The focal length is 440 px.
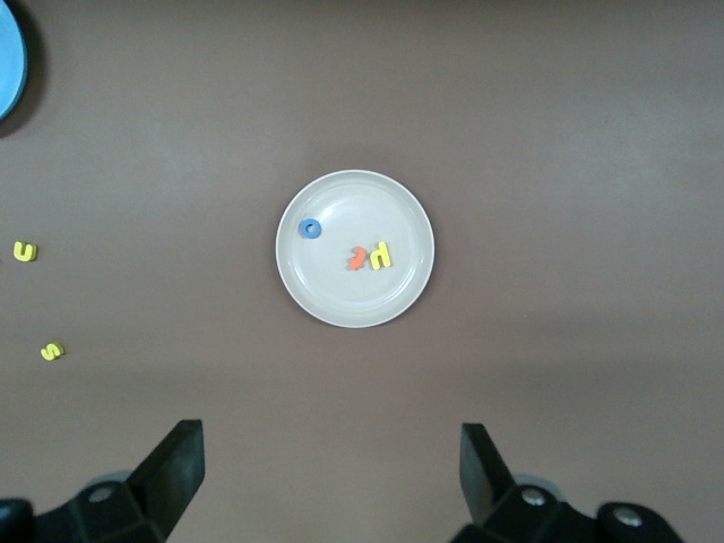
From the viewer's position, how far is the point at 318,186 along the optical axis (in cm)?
54.6

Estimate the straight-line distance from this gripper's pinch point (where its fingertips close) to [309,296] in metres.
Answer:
0.41

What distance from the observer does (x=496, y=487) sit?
11.3 cm

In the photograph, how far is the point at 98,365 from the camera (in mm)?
600

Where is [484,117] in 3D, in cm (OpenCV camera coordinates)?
(15.1, -19.7, 54.9)

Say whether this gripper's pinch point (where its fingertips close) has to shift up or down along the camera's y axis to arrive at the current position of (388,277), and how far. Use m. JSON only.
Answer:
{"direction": "up", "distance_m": 0.054}

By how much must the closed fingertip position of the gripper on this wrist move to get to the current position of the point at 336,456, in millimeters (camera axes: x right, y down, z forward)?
(-29, 195, 442)

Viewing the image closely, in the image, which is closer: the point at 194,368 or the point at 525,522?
the point at 525,522

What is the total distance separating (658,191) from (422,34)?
360mm

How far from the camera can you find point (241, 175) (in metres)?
0.56

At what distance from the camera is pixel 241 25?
0.54 metres

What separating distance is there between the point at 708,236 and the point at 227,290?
63.1cm

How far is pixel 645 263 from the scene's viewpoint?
565mm

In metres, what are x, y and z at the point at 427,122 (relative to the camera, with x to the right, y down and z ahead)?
(0.079, -0.190, 0.552)

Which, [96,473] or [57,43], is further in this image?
[96,473]

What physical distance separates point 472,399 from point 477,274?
17.1cm

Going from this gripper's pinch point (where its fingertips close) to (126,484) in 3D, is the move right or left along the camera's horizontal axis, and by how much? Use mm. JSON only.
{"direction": "left", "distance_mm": 51}

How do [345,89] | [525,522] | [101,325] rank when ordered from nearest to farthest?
[525,522] → [345,89] → [101,325]

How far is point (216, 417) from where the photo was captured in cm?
60.5

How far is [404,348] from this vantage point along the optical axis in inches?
23.08

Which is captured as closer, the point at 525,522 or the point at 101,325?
the point at 525,522

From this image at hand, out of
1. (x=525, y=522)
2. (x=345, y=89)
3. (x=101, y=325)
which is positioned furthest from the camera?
(x=101, y=325)

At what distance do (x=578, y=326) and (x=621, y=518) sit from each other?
0.53 meters

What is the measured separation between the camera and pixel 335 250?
1.866 ft

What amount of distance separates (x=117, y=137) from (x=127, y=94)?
0.06 m

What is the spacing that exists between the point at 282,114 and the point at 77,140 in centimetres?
27.1

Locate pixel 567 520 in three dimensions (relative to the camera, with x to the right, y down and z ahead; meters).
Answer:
(0.047, 0.057, 0.101)
